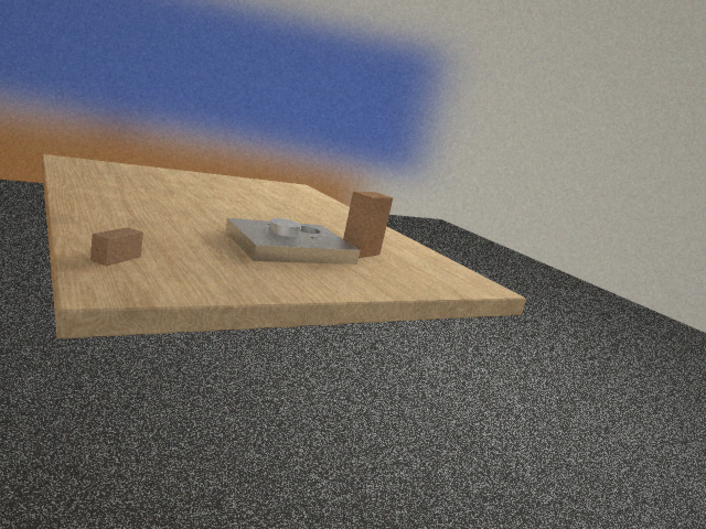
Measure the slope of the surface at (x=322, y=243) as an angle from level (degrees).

1

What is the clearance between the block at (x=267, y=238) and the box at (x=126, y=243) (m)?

0.145

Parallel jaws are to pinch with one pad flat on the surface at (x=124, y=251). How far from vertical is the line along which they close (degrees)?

90

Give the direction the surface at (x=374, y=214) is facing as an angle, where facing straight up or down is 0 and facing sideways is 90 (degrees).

89

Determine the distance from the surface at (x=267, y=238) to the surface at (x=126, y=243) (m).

0.201

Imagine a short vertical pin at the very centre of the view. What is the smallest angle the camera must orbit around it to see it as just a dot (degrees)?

74

